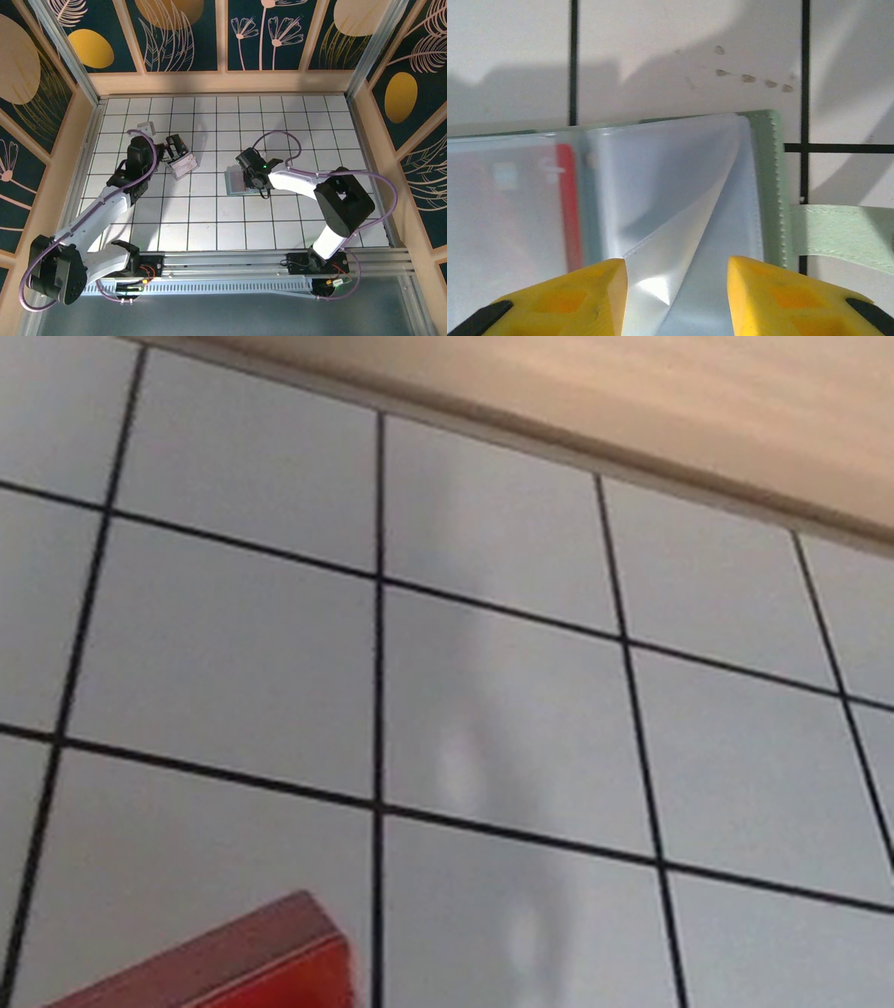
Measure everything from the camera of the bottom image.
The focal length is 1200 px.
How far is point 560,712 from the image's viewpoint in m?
0.429

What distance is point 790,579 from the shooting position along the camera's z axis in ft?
1.757

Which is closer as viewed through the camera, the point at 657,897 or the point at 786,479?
the point at 657,897

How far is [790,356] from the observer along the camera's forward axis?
0.538 meters

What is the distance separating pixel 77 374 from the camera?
445 mm

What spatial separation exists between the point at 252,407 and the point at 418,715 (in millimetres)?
153

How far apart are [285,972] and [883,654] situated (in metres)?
0.366

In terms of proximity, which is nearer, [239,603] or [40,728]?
[40,728]

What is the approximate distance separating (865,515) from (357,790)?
1.138ft

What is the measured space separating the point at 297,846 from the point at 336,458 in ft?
0.592

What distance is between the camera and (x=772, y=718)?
47.1 cm

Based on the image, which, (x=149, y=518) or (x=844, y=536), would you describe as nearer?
(x=149, y=518)

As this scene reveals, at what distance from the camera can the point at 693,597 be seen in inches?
19.68

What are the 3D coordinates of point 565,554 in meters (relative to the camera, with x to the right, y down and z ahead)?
(0.047, -0.046, 0.486)

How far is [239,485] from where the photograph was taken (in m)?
0.441

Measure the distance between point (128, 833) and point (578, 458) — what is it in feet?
1.009

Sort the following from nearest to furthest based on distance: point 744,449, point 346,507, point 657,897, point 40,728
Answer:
point 40,728 < point 657,897 < point 346,507 < point 744,449

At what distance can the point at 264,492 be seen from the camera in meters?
0.443

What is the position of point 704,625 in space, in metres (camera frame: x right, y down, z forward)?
(0.103, -0.018, 0.493)

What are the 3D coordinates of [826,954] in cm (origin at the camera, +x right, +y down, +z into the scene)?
(12.6, 9.4, 40.4)

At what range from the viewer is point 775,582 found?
1.738 feet

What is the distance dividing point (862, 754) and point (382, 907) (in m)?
0.224

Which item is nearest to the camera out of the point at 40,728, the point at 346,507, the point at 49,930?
the point at 49,930
